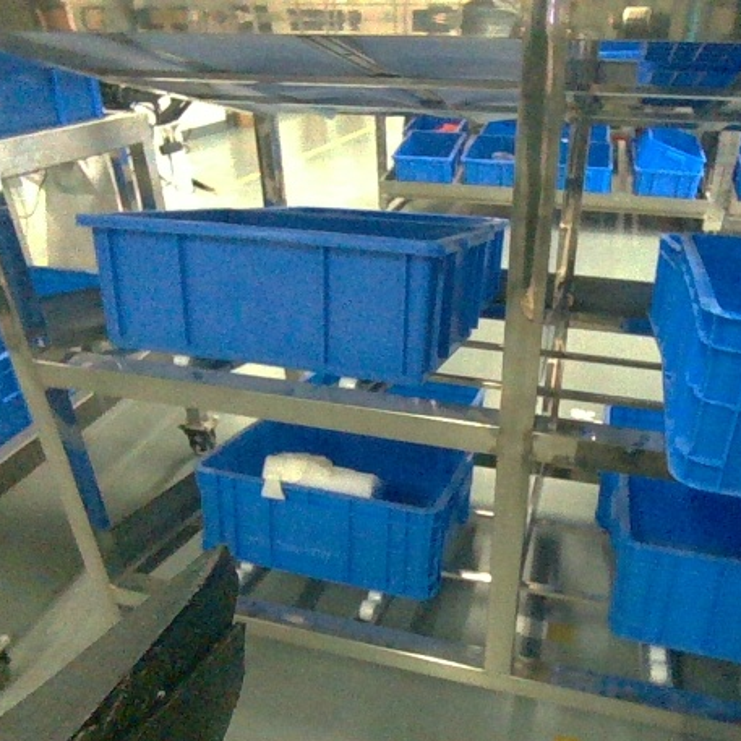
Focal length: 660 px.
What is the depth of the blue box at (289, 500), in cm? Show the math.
Physical size ≈ 40.8 cm
Endpoints: (199, 485), (449, 527)
Size in the image = √((449 - 199)² + (527 - 485)²) = 254 px
Depth = focal length · physical size / size in the image = 660 · 40.8 / 254 = 106.0 cm
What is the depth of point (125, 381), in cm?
82.5
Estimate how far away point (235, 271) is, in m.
0.790
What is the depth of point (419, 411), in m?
0.751
